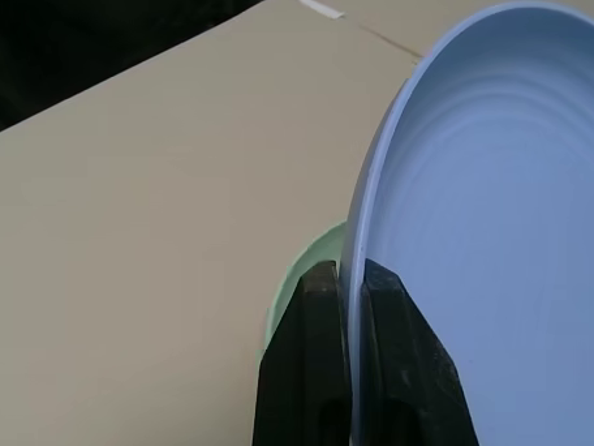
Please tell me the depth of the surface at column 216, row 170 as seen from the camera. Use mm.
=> Somewhere near 322 mm.
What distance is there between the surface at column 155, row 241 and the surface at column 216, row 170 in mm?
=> It comes to 67 mm.
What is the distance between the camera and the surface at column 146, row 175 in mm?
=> Close to 310 mm.
